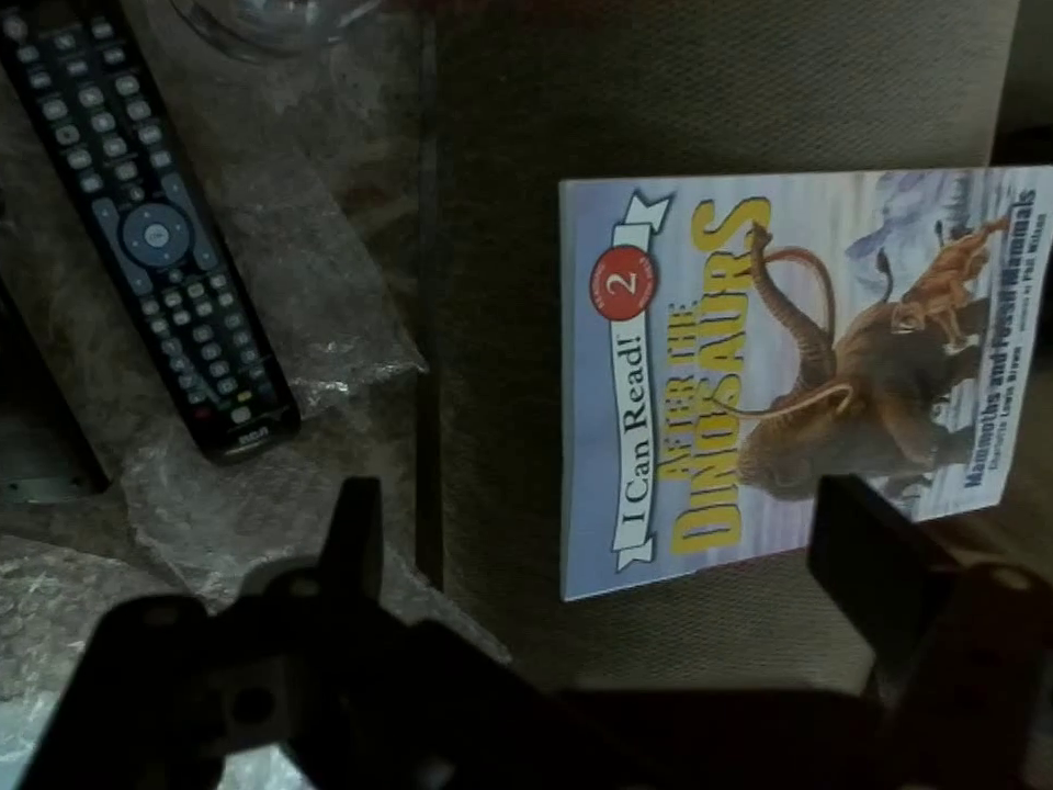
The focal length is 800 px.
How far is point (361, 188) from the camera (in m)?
0.379
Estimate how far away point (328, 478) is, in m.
0.407
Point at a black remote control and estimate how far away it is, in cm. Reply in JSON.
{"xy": [63, 40], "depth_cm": 29.7}
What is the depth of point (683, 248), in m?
0.276
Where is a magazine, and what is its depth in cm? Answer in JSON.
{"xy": [799, 308], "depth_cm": 30.1}
